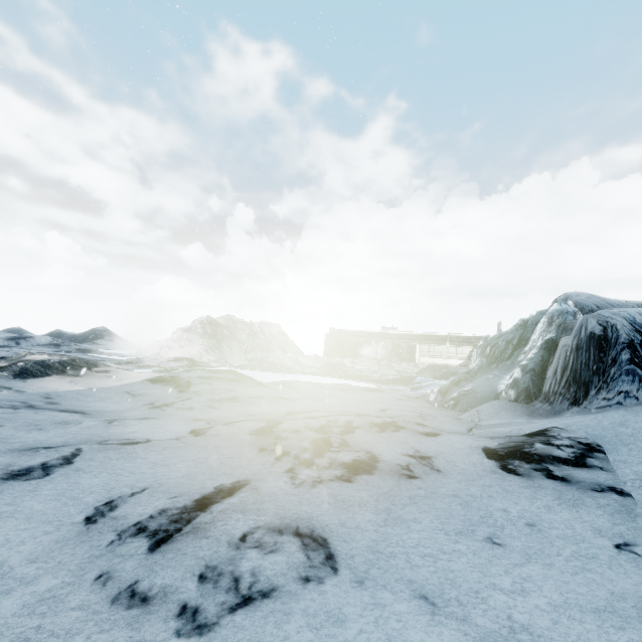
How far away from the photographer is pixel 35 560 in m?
2.50

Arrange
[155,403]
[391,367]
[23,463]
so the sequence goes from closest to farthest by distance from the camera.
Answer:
[23,463]
[155,403]
[391,367]

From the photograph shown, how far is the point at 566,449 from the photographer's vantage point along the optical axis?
5134 millimetres

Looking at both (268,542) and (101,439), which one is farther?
(101,439)

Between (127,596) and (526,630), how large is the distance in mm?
2618

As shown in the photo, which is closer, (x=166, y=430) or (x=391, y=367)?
(x=166, y=430)

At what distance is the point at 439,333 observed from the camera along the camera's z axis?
4762cm

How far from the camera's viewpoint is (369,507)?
3517 mm

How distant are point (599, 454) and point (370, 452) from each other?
357 centimetres

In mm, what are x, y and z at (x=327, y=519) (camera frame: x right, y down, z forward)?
(64, 1965, 3162)

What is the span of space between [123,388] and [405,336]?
4197 cm

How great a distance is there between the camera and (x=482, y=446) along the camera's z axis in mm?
5673

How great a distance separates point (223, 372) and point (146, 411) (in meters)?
6.85

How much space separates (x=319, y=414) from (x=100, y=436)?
4.35 meters

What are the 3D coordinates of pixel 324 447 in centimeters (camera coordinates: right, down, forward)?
(5, 198, 500)

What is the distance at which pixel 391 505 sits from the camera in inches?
142

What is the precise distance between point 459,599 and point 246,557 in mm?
1596

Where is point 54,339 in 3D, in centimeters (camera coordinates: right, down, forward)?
(-3510, 258, 4246)

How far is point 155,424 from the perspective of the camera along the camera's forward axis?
6583mm

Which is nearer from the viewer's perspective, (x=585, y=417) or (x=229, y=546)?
(x=229, y=546)

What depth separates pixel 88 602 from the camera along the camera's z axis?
6.91ft

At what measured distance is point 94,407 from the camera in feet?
28.5

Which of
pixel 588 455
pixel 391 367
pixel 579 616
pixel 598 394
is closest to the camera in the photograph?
pixel 579 616
